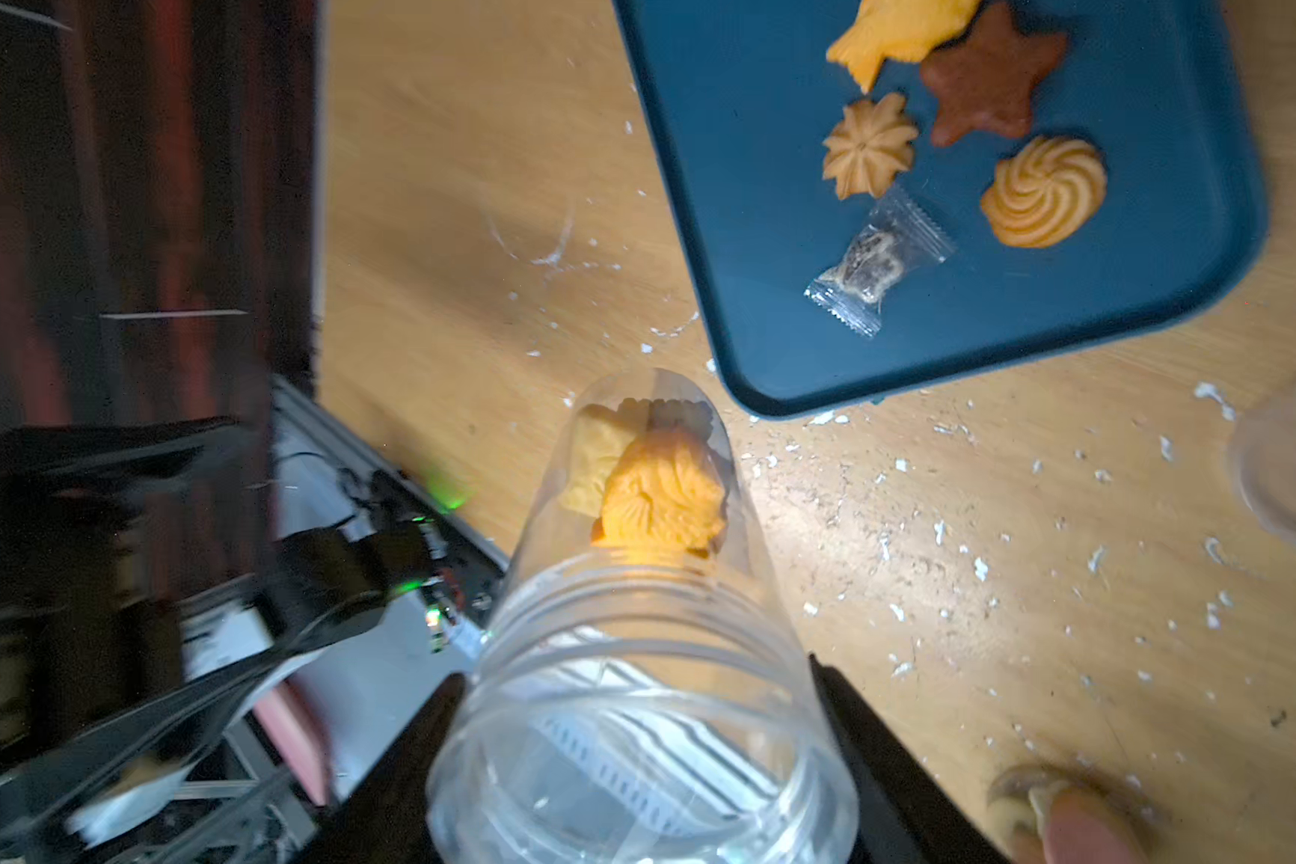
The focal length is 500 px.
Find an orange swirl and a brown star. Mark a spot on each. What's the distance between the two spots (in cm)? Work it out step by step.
Orange swirl: pixel (1043, 191), depth ≈ 20.9 cm
Brown star: pixel (992, 75), depth ≈ 20.8 cm
Gap across the image ≈ 4.9 cm
Depth gap = 20.9 - 20.8 = 0.1 cm
Distance = √(gap across the image² + depth gap²) = √(4.9² + 0.1²) = 4.9 cm
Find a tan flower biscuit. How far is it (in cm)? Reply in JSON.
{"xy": [870, 144], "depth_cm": 24.0}
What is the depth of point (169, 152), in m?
0.47
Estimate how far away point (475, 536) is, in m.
0.48
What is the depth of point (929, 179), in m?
0.24
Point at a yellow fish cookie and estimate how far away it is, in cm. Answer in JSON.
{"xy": [908, 19], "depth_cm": 21.9}
